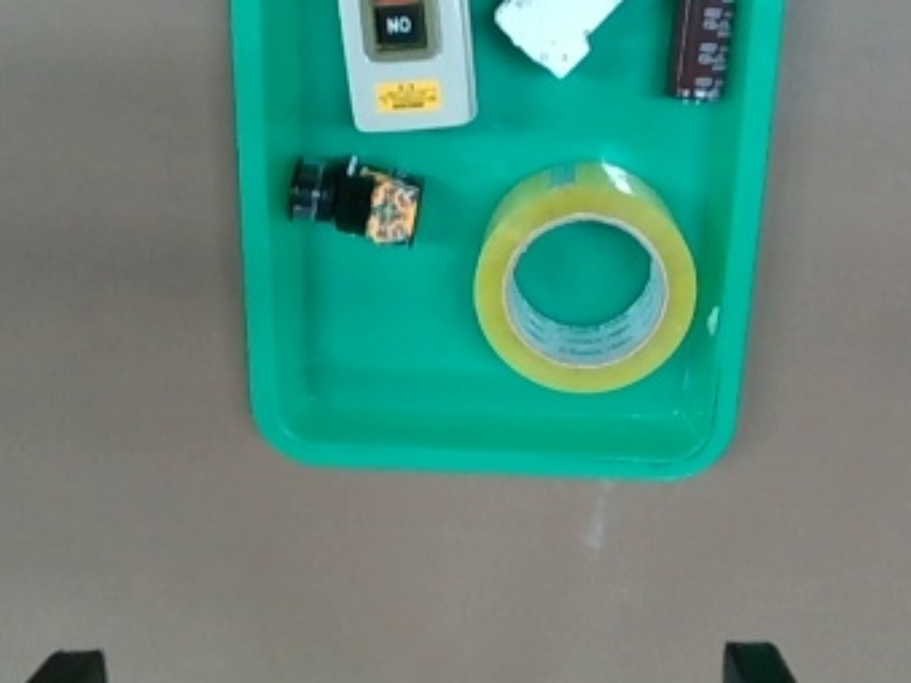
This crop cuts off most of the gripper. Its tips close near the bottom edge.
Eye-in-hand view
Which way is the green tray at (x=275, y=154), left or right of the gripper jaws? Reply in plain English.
To grasp the green tray at (x=275, y=154), the jaws have to slide left.
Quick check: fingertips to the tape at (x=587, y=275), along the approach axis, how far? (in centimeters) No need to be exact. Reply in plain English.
The remaining forward travel before the fingers are even with the tape at (x=587, y=275) is 41 cm.
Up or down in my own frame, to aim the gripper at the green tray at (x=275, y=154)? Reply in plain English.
For pointing at the green tray at (x=275, y=154), the required vertical shift in the end effector's frame is up.
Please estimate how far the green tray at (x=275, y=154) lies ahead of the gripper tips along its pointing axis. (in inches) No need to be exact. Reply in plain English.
Along the gripper's pointing direction, the green tray at (x=275, y=154) lies ahead of the fingertips by 15 in.
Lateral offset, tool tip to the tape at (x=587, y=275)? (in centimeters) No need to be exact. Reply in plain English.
The side-to-side move that centers the gripper on the tape at (x=587, y=275) is 6 cm right.
